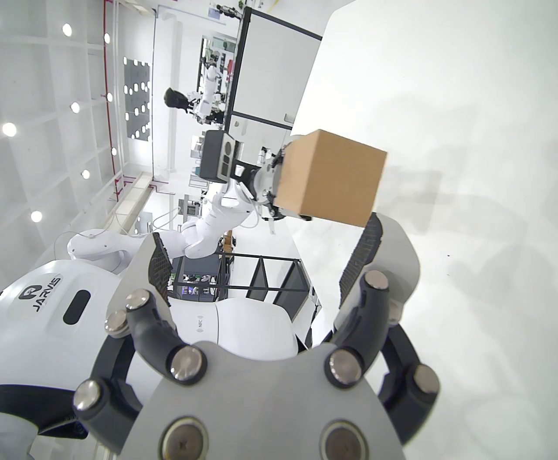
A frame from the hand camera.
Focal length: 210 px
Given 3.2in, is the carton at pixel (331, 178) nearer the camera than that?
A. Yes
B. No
B.
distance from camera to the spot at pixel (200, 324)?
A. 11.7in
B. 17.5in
B.
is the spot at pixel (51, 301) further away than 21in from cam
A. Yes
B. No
B.
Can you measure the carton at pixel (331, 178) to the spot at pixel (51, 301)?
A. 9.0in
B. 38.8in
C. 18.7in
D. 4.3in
C.
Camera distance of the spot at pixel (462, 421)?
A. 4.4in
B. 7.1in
B.
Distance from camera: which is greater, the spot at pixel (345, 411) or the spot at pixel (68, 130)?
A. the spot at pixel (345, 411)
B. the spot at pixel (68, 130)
B.
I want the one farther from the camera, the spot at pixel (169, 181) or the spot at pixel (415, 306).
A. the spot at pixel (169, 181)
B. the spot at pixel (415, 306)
A.
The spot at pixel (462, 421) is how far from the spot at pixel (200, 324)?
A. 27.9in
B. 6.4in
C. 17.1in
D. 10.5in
C.
